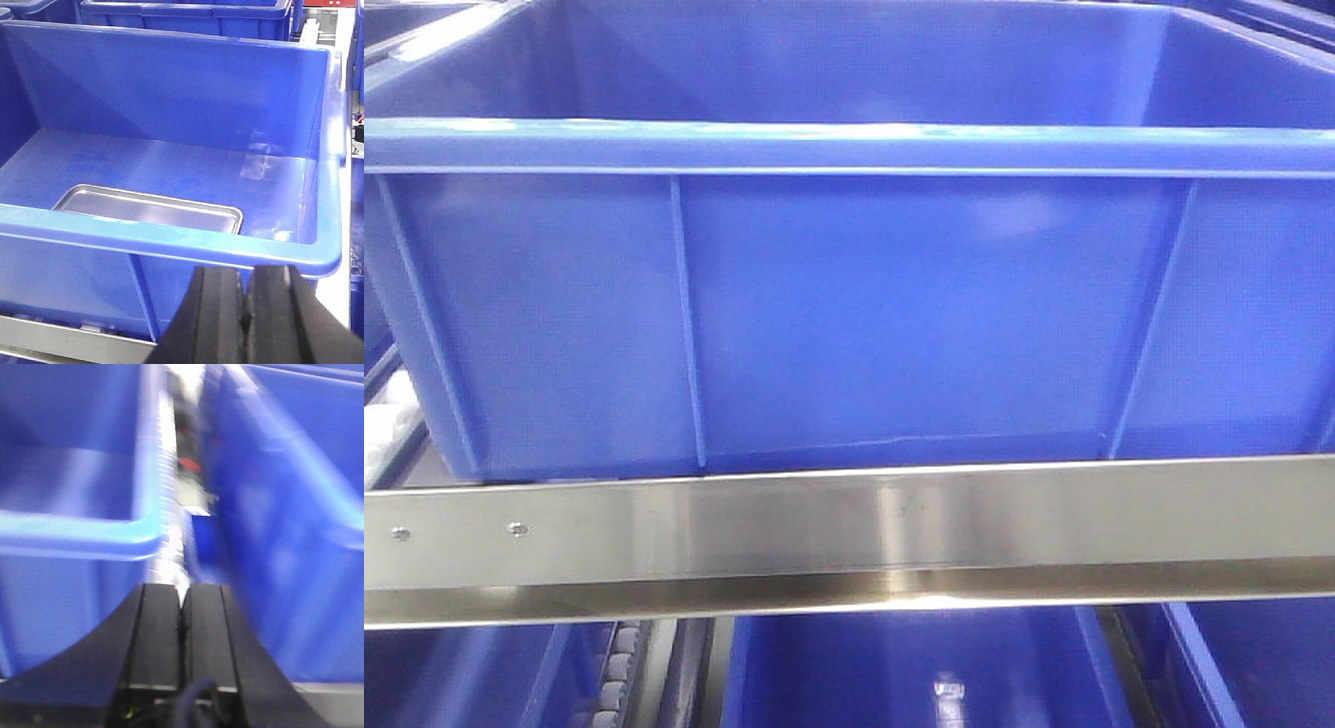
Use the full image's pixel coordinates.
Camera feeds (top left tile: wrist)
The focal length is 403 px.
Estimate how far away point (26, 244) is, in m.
0.31
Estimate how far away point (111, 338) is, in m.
0.38
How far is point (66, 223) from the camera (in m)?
0.28
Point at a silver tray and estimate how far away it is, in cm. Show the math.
Position in the image: (142, 210)
Endpoints: (63, 196), (241, 223)
Apparent size = √((241 - 63)² + (223 - 196)²) = 180 px
Physical size ≈ 23.6 cm
Depth = focal length × physical size / apparent size = 403 × 23.6 / 180 = 52.8 cm
